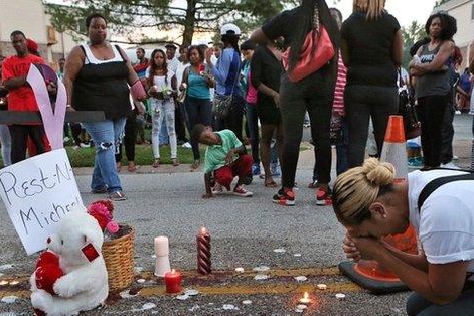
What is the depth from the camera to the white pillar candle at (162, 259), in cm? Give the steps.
Edge pixels: (162, 235), (163, 277)
Real span parallel to the image plane ≈ 25.2 cm
Span in pixels = sqrt((163 - 162)^2 + (277 - 235)^2) = 42 px
Focal length ≈ 500 px
Depth = focal length * real span / span in pixels = 500 * 25.2 / 42 = 300.0 cm
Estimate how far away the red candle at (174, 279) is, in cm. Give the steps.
Edge pixels: (173, 269), (173, 293)
Real span parallel to the image plane ≈ 13.9 cm
Span in pixels = 293 - 269 = 24 px
Depth = focal length * real span / span in pixels = 500 * 13.9 / 24 = 289.6 cm
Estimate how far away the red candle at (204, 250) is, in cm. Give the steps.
Edge pixels: (203, 227), (204, 274)
Real span parallel to the image plane ≈ 29.0 cm
Span in pixels = sqrt((204 - 203)^2 + (274 - 227)^2) = 47 px
Depth = focal length * real span / span in pixels = 500 * 29.0 / 47 = 308.5 cm
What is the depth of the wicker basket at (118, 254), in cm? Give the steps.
Edge pixels: (120, 224), (119, 291)
Real span parallel to the image plane ≈ 37.3 cm
Span in pixels = sqrt((120 - 119)^2 + (291 - 224)^2) = 67 px
Depth = focal length * real span / span in pixels = 500 * 37.3 / 67 = 278.4 cm
